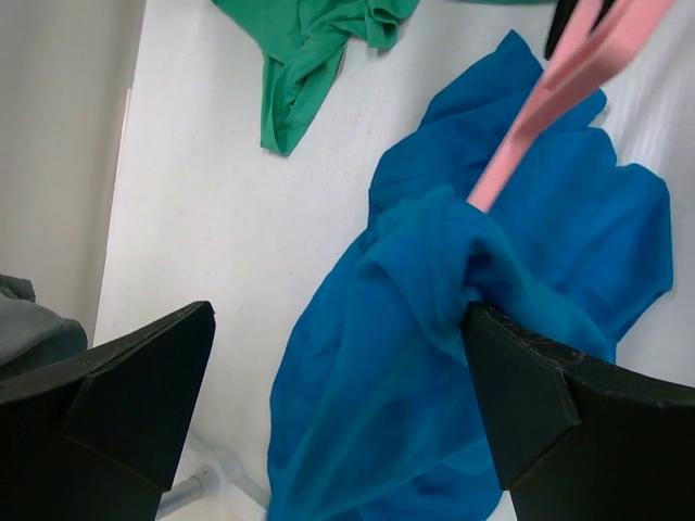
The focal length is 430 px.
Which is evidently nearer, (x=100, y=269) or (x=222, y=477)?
(x=222, y=477)

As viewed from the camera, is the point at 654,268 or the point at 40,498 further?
the point at 654,268

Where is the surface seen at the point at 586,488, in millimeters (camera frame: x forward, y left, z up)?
(74, -41, -39)

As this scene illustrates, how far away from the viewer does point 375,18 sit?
373 millimetres

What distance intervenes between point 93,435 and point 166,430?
0.034 m

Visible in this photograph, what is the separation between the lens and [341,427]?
15.7cm

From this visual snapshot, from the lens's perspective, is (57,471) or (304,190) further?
(304,190)

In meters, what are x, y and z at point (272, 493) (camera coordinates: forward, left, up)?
(0.447, 0.083, -0.240)

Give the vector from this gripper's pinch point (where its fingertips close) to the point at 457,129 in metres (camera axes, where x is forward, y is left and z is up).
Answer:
(0.164, -0.085, 0.117)

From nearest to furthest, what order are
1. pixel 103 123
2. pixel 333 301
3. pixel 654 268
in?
1. pixel 654 268
2. pixel 333 301
3. pixel 103 123

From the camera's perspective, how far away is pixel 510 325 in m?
0.116

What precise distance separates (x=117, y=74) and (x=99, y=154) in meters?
0.117

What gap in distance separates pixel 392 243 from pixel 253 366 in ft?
1.242

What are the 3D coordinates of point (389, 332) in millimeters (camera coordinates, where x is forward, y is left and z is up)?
(146, -13, -23)

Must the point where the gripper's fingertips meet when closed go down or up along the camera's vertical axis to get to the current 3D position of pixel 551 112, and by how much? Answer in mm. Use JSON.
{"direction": "up", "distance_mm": 61}

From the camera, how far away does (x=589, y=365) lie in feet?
0.287

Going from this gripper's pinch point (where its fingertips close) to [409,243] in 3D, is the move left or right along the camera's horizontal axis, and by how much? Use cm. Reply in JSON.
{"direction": "right", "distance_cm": 2.5}

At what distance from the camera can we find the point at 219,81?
0.503m

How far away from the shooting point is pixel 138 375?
101mm

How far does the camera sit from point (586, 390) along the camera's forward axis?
7.3 centimetres

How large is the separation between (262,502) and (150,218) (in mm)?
377

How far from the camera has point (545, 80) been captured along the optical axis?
133 mm

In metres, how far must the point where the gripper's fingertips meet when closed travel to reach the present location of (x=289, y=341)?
0.307

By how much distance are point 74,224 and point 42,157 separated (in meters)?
0.099

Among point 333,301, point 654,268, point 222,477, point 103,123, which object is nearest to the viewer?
point 654,268

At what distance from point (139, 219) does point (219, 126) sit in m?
0.182

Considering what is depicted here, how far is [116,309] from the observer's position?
59.8 centimetres
